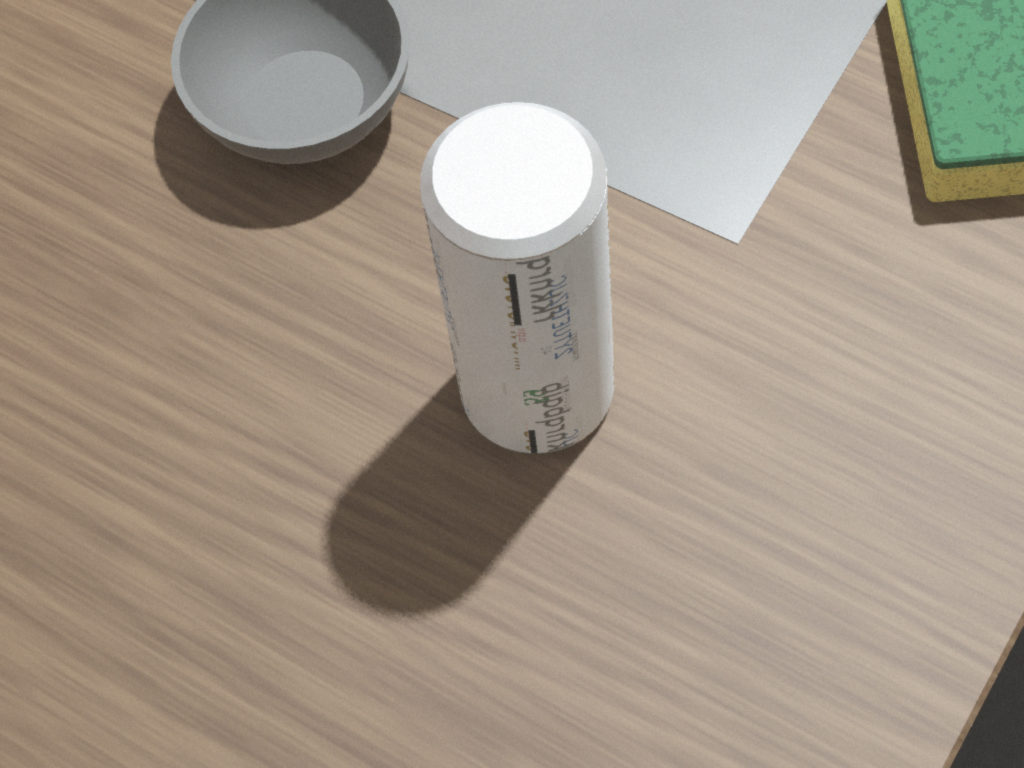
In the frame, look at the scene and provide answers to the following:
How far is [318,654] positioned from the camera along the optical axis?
0.600m

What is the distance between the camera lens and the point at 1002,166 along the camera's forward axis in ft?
2.116

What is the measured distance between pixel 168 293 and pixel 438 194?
0.597 feet

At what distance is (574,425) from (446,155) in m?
0.124

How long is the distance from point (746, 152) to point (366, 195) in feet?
0.460

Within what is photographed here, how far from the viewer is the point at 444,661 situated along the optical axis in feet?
1.955

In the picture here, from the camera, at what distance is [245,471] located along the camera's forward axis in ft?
2.074

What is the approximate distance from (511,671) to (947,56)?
10.56 inches

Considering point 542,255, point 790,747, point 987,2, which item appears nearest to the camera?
point 542,255

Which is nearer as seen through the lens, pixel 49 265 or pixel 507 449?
pixel 507 449

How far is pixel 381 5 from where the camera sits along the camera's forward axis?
686 millimetres

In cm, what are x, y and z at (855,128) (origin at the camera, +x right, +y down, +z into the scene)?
(12.6, -9.4, 68.1)

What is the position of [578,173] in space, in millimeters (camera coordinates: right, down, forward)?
(19, -59, 519)

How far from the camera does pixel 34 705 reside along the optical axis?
598 millimetres

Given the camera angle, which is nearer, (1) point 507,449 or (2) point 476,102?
(1) point 507,449

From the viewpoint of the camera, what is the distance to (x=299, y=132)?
69.1 cm

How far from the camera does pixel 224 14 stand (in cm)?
69.4
